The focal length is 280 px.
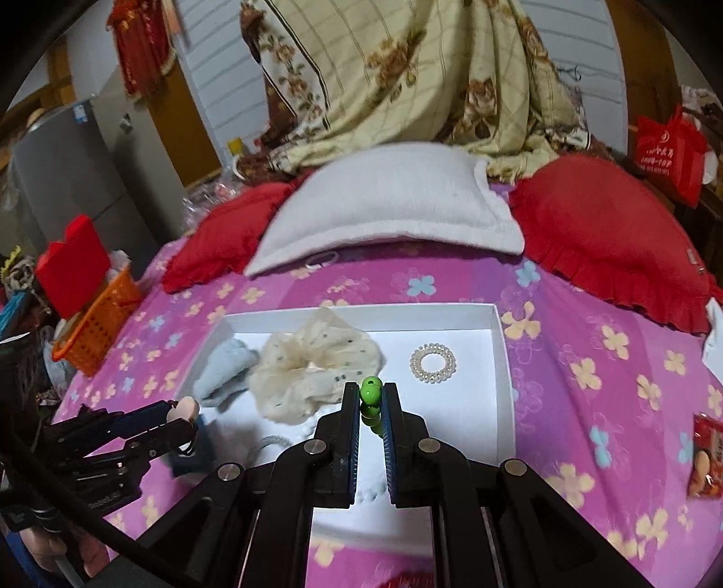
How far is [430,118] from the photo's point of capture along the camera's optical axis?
0.588 m

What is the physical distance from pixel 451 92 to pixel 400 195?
543 mm

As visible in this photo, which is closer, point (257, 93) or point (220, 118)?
point (257, 93)

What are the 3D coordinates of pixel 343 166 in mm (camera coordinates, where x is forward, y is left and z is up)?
(415, 35, 260)

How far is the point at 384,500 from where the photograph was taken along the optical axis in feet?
0.583

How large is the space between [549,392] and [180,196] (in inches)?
69.53

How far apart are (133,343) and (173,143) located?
1183 millimetres

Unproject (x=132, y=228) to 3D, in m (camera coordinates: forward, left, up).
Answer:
(0.998, 1.186, 0.477)

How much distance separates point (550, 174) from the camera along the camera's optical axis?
1.047 feet

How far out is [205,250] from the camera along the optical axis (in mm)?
498

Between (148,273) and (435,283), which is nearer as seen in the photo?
(435,283)

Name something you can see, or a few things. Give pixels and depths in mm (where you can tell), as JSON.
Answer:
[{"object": "floral pink bed", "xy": [588, 344], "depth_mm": 209}, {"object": "patterned quilt", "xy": [407, 77]}, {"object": "orange basket", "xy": [97, 317]}, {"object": "white pillow", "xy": [389, 204], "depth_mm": 339}]

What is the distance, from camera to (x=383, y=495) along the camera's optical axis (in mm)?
180

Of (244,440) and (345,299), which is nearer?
(244,440)

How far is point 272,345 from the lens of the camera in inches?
10.47

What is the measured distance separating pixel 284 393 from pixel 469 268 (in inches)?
10.15

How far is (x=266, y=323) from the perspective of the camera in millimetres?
328

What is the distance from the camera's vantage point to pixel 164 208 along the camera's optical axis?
1.303 meters
